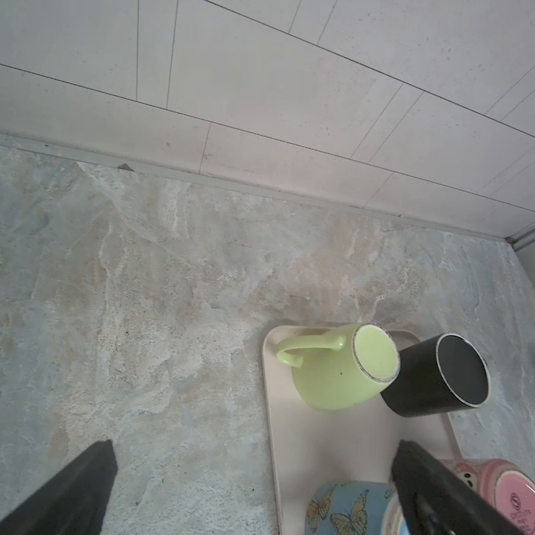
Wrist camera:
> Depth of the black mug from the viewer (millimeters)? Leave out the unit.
331
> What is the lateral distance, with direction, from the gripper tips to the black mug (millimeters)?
207 to the right
